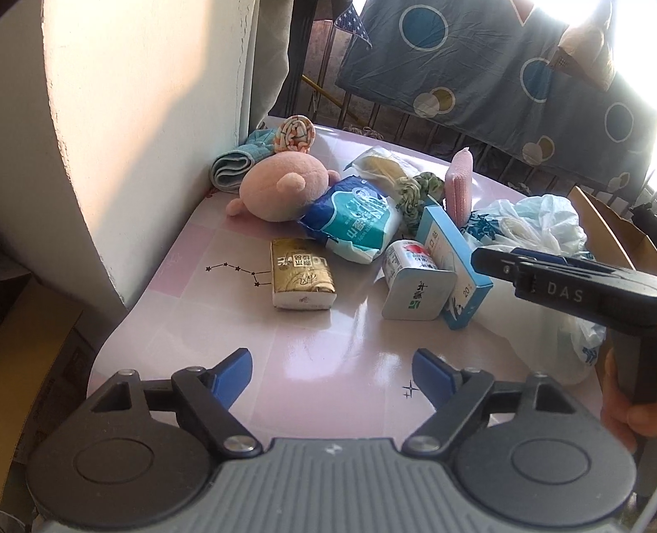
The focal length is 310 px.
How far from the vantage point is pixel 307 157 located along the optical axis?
0.321m

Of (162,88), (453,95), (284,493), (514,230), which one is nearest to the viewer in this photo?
(284,493)

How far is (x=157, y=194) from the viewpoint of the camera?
0.266m

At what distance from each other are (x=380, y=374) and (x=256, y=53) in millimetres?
463

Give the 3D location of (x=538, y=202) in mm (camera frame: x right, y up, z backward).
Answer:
(293, 92, -358)

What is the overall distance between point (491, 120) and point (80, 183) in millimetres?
1598

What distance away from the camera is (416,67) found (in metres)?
1.184

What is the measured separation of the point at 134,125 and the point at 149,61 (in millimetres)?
53

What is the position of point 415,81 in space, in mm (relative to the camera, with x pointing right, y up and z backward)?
(400, 871, -1236)

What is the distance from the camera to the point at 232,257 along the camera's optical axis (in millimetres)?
310

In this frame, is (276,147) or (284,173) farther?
(276,147)

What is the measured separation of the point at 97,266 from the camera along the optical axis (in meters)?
0.217

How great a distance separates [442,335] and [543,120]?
1.501 meters

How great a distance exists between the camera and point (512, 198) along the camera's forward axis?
533mm

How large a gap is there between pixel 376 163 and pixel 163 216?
0.280 meters

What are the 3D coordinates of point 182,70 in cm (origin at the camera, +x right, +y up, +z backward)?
(-13.2, 17.9, -21.8)

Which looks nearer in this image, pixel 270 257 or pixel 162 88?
pixel 162 88

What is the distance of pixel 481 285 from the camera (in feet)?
0.829

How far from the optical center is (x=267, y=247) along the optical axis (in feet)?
1.083

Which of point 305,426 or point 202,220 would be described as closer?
point 305,426

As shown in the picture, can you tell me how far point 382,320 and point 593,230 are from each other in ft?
1.212

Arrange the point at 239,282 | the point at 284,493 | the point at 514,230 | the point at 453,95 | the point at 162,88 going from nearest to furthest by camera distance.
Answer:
1. the point at 284,493
2. the point at 162,88
3. the point at 239,282
4. the point at 514,230
5. the point at 453,95

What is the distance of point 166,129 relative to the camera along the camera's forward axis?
0.785ft
